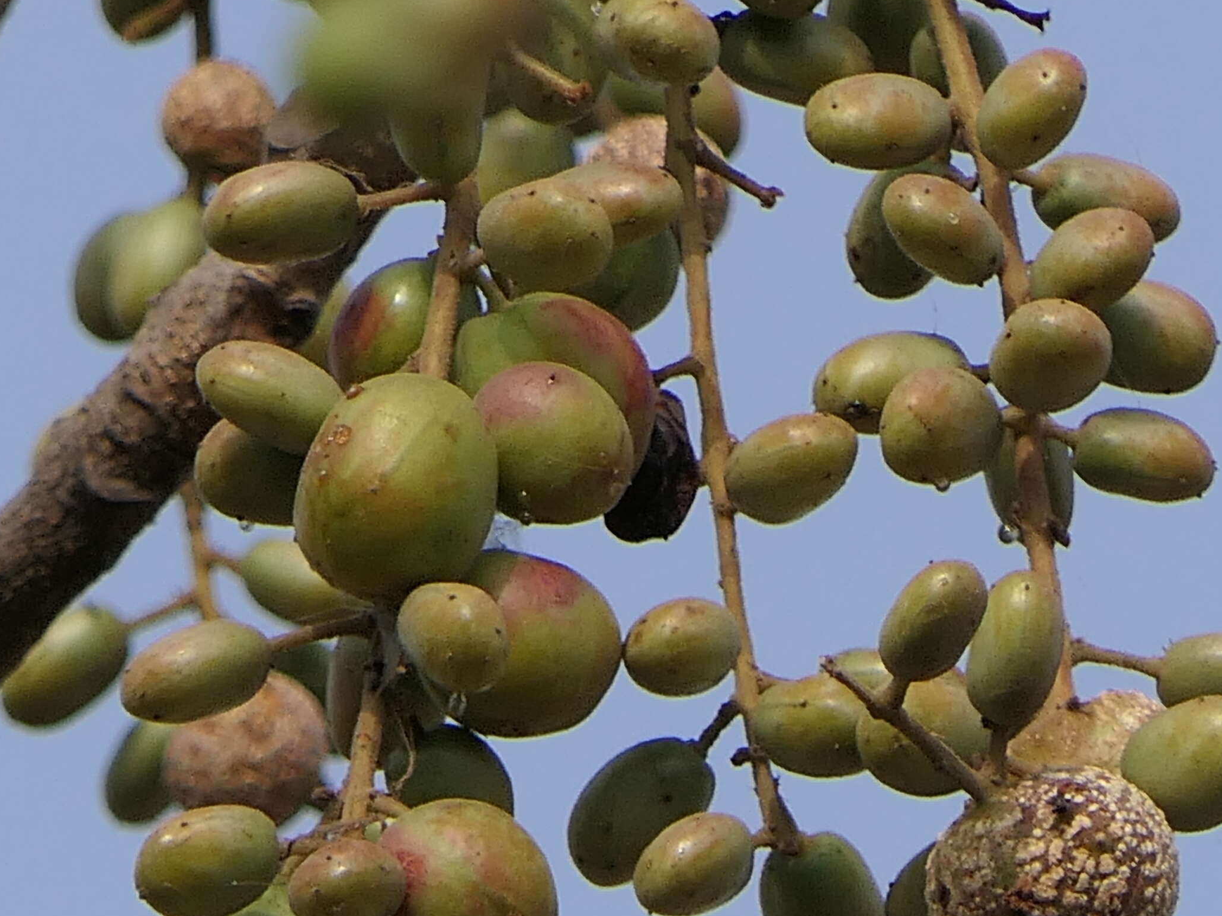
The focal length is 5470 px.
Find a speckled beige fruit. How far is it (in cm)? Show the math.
Location: (1054, 878)
Edges: (927, 911), (1174, 849)
Size in the image = sqrt((1174 - 927)^2 + (911 - 849)^2) = 255 px
True size: about 1.7 cm
Depth = focal length * true size / size in the image = 5470 * 1.7 / 255 = 36.5 cm
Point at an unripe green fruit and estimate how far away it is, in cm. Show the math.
Location: (396, 487)
Edges: (348, 590), (448, 383)
Size in the image = sqrt((448 - 348)^2 + (590 - 383)^2) = 230 px
True size: about 1.5 cm
Depth = focal length * true size / size in the image = 5470 * 1.5 / 230 = 35.7 cm
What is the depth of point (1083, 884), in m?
0.361
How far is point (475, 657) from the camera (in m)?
0.357
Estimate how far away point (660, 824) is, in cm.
38.1
